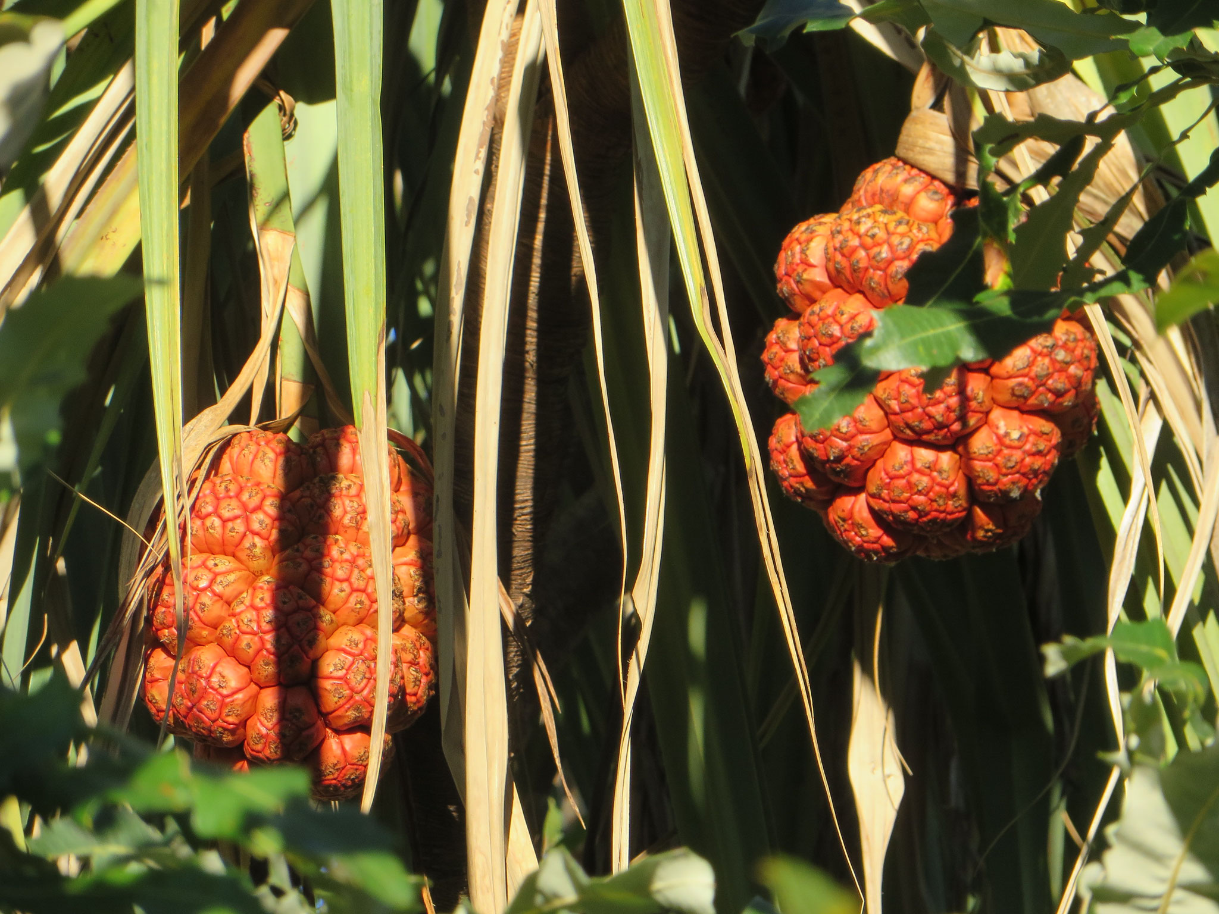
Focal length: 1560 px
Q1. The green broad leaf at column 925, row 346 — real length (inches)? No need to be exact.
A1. about 6 in

